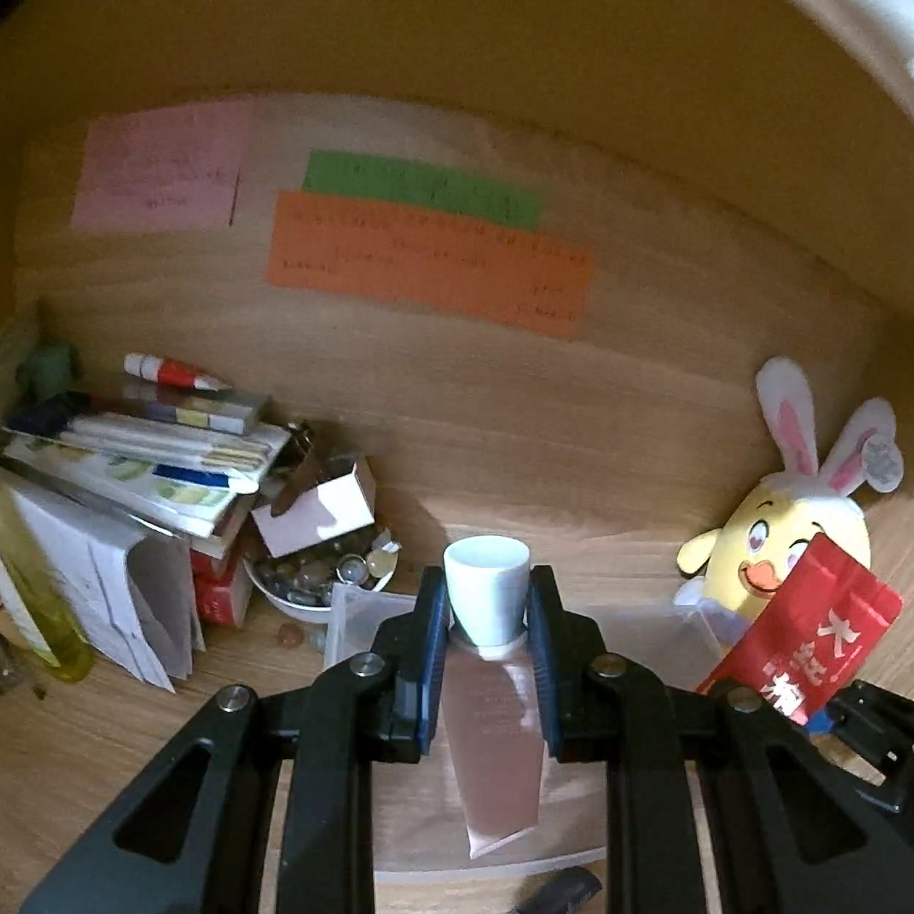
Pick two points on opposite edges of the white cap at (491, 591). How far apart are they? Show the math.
Real size ≈ 1.9 cm
Edges: (448, 591), (526, 591)
Size in the image = 526 - 448 = 78 px
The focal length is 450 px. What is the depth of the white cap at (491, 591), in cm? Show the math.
Depth = focal length × real size / size in the image = 450 × 1.9 / 78 = 11.0 cm
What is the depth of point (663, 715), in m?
0.062
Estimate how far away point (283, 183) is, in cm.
20.8
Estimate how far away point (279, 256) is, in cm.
23.3
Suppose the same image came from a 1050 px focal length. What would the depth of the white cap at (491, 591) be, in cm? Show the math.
Depth = focal length × real size / size in the image = 1050 × 1.9 / 78 = 25.6 cm
